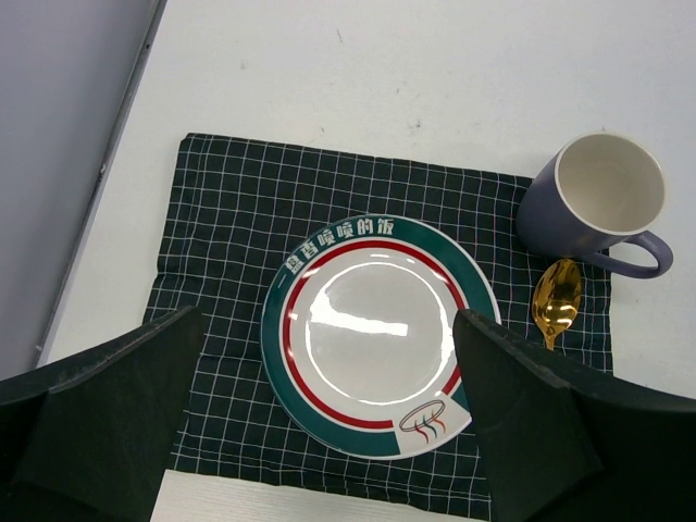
Measured from the fingertips, the gold spoon is 0.28 m away.
From the fingertips, the distance to the cloth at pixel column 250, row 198 comes to 0.26 m.
The distance from the fingertips to the mug is 0.29 m.
Laterally, the plate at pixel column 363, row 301 lies away from the gripper tips by 0.02 m right.
Counting only the direction the gripper points, the plate is ahead of the jaw tips by 0.13 m.
